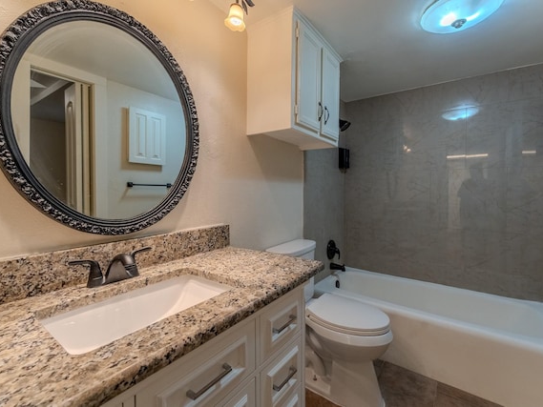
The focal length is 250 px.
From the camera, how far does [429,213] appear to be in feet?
7.17

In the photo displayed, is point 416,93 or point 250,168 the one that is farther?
point 416,93

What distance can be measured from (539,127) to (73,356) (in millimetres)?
2805

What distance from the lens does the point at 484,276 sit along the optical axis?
6.40 ft

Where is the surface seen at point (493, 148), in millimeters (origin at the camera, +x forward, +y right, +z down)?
(1898, 1790, -444)

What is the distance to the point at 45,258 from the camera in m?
0.77

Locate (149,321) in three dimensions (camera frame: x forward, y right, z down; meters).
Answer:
(0.83, -0.39, 0.38)

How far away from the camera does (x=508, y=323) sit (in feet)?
5.76

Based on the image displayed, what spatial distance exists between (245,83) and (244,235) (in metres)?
0.88

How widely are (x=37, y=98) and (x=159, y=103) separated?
1.26 feet

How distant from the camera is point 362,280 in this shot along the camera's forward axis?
2.42 metres

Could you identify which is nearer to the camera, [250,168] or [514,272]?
[250,168]

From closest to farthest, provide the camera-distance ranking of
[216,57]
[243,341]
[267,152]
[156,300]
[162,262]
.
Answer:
1. [243,341]
2. [156,300]
3. [162,262]
4. [216,57]
5. [267,152]

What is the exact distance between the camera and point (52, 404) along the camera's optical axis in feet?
1.15

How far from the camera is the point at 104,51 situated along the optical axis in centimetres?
92

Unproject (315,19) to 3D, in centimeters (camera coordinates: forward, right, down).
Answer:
(136, 25, -102)

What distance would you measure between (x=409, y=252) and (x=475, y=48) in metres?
1.66

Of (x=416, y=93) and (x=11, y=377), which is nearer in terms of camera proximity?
(x=11, y=377)

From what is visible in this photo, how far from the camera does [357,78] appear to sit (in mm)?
2074

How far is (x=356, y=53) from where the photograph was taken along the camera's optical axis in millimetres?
1689

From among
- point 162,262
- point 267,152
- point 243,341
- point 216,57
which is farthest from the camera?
point 267,152

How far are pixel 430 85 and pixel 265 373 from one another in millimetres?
2550

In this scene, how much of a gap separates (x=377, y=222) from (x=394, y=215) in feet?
0.58
